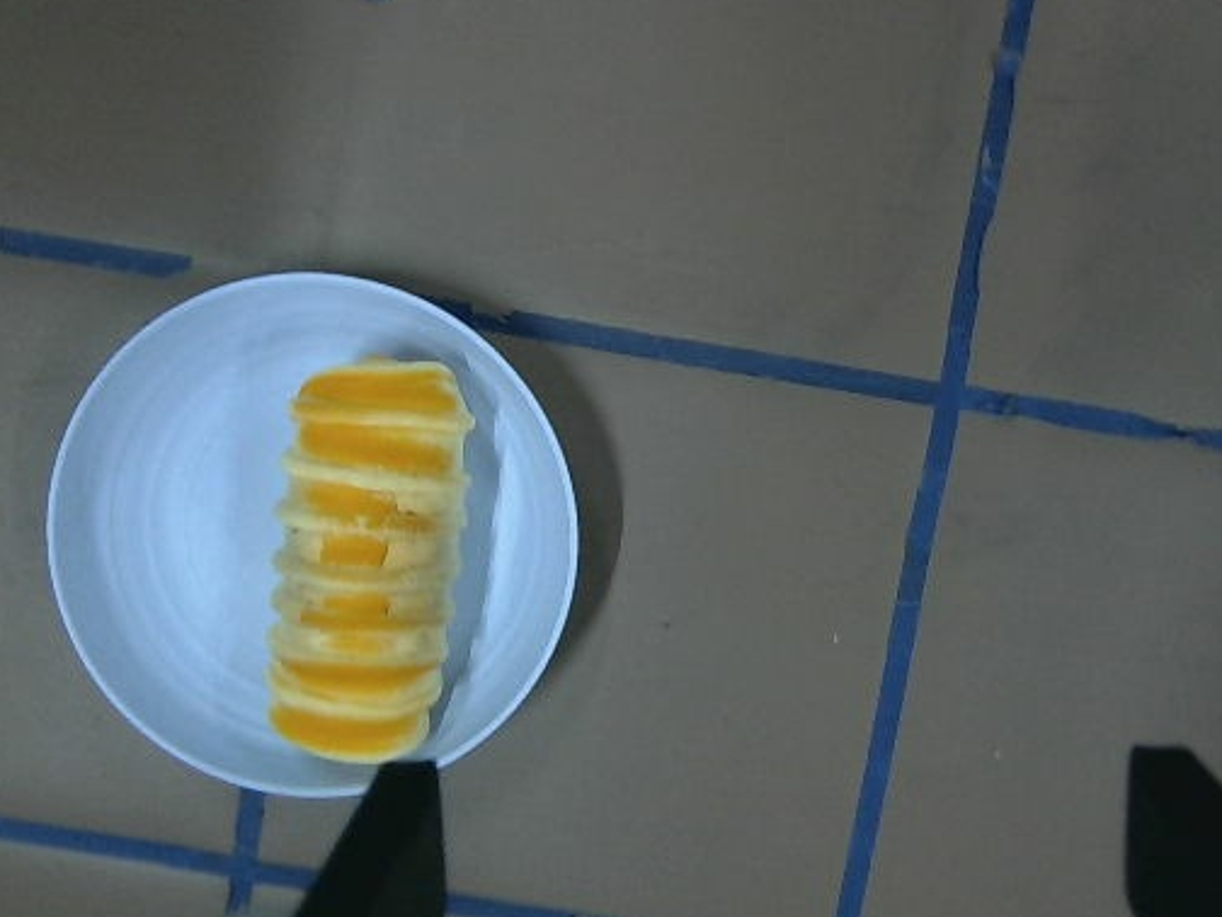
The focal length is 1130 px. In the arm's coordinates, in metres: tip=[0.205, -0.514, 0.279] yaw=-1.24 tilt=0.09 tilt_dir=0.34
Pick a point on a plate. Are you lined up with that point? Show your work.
Plate: at (168, 474)
Going straight down, the gripper lands at: (732, 514)
Error right in the picture ~ -0.220 m
Error up in the picture ~ 0.022 m
Picture right, in the arm's axes = (cos(yaw), sin(yaw)) = (cos(-1.24), sin(-1.24)) = (0.325, -0.946)
Picture up, in the arm's axes = (-sin(yaw), cos(yaw)) = (0.946, 0.325)
Move = error right * picture right + error up * picture up = -0.220 * (0.325, -0.946) + 0.022 * (0.946, 0.325) = (-0.051, 0.215) m
New position = tip + move = (0.205, -0.514) + (-0.051, 0.215) = (0.154, -0.299) m
Length of the move = sqrt((-0.051)**2 + 0.215**2) = 0.221 m
Lined up (within 0.02 m)? 0.221 >= 0.02, so no
